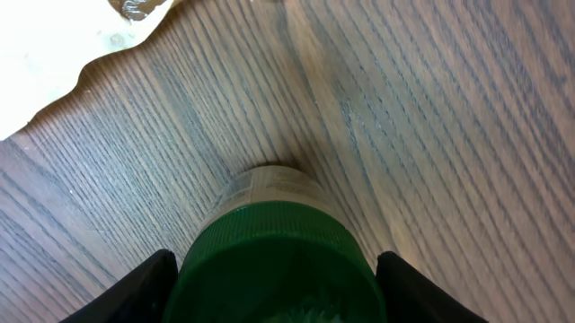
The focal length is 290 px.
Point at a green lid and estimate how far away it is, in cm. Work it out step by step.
Location: (276, 267)
Opposite edges: (183, 261), (366, 261)
Size in pixels = 366 - 183 = 183 px
True size: about 5.1 cm
Distance from the camera = focal length * true size / size in pixels = 290 * 5.1 / 183 = 8.1 cm
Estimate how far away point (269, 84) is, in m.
0.150
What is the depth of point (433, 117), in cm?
15.2
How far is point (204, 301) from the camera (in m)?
0.077
